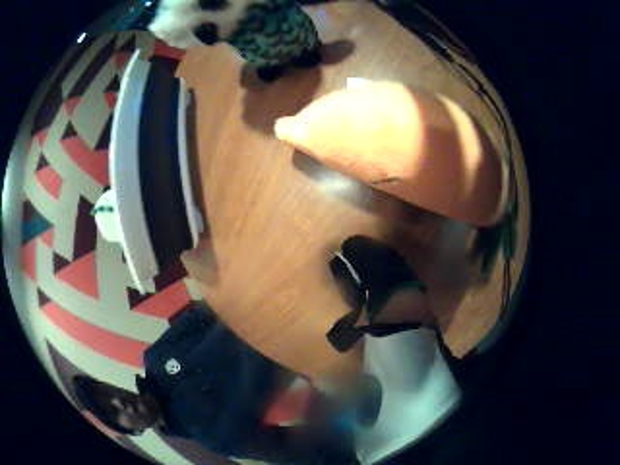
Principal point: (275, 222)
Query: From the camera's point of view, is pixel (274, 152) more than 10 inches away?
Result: nope
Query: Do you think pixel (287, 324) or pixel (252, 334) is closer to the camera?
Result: pixel (287, 324)
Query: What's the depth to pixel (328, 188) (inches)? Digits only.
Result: 4.6
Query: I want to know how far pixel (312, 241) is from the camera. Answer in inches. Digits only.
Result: 5.2
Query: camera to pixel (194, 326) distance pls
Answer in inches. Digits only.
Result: 16.0
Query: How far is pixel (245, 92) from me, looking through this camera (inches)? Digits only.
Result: 5.3
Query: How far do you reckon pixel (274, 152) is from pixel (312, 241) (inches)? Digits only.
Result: 3.6
